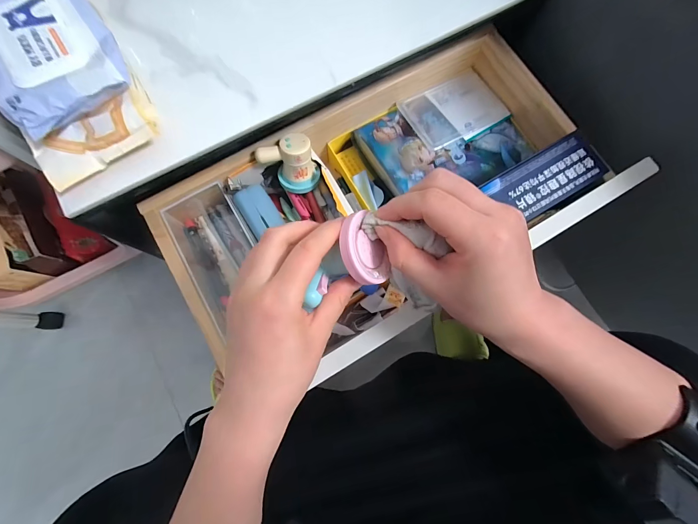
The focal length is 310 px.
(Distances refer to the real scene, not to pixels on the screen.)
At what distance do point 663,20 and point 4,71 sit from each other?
57.1 cm

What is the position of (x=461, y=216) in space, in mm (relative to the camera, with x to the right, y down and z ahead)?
(61, -25, 169)

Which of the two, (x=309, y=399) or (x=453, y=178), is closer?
(x=453, y=178)

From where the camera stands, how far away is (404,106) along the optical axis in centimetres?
41.6

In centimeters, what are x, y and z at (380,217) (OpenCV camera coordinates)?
(2.1, -2.8, 20.1)

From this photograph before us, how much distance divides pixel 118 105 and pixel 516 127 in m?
0.46

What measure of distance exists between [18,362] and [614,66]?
117.2 cm

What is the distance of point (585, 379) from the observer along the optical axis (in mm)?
191

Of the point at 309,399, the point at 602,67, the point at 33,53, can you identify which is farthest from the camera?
the point at 309,399

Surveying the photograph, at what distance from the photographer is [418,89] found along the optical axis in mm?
420

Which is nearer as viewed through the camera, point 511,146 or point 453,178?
point 453,178

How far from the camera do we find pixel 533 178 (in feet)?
1.13

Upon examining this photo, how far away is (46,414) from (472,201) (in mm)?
938

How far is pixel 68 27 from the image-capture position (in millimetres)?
266

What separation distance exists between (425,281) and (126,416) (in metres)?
0.78

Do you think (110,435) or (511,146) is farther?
(110,435)

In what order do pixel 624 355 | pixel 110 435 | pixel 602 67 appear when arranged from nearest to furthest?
pixel 624 355
pixel 602 67
pixel 110 435

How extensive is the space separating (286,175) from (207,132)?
0.10 meters

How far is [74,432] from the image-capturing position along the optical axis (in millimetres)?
654

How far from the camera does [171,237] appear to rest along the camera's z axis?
13.36 inches

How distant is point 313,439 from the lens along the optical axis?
45.8cm

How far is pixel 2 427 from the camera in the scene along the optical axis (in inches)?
26.03

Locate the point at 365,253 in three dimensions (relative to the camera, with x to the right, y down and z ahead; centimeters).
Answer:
(1.1, -0.6, 21.0)
